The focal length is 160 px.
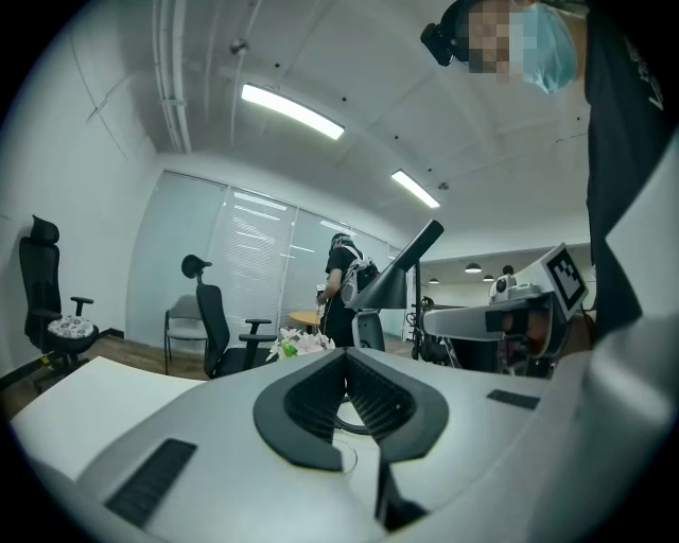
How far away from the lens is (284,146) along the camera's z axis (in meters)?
2.356

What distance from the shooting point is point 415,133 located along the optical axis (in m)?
2.080

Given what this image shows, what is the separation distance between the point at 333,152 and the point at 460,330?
11.003ft

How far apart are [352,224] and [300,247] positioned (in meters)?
1.207

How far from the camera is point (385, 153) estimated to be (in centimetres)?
238.1

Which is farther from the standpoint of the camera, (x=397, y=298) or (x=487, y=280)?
(x=487, y=280)

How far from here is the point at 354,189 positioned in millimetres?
3188

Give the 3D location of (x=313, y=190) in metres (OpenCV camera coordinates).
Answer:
(-0.498, -1.455, 2.688)

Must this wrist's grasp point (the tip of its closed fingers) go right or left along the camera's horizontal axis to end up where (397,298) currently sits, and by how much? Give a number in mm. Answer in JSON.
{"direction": "right", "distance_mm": 115}

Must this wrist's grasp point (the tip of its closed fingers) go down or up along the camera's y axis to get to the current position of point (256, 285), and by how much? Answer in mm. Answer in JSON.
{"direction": "down", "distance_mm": 159}

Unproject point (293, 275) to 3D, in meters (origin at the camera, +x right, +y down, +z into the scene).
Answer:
(-0.741, 0.067, 2.425)

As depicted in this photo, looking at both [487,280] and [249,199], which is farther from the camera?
[487,280]

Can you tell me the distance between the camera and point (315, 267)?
2637mm

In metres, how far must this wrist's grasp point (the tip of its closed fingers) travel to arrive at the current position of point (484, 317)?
0.123

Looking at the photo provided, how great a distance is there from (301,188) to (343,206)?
0.873 m

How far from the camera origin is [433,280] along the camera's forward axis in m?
4.876

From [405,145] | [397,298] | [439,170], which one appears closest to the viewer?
[397,298]

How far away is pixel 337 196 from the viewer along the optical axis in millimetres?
2961

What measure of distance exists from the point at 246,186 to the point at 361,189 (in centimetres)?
228.9

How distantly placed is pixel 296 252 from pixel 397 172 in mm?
1955

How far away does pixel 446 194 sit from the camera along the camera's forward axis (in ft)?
10.689

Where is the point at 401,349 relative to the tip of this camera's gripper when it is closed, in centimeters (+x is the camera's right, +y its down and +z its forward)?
(128.5, 163.5, 300.9)

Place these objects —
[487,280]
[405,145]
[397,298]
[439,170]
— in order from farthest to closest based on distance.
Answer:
1. [487,280]
2. [439,170]
3. [405,145]
4. [397,298]

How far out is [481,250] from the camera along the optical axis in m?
2.806

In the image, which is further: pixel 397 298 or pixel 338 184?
pixel 338 184

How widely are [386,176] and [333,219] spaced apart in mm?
1512

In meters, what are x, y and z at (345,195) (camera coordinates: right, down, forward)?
(0.084, -1.524, 3.059)
